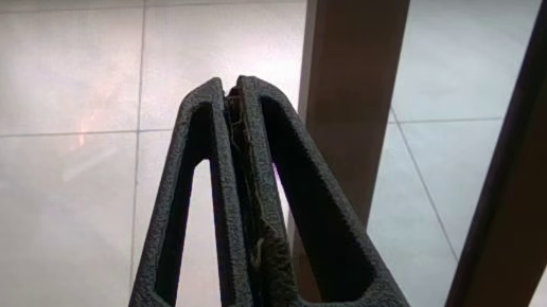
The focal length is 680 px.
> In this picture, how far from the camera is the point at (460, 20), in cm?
64.5 centimeters
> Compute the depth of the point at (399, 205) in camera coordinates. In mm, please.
806 millimeters
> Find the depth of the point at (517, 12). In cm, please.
64.1 centimeters
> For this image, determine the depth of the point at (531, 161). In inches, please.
29.6 inches
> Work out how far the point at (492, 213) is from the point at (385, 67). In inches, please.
9.6 inches
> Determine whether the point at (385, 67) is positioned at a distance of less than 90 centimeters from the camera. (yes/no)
yes
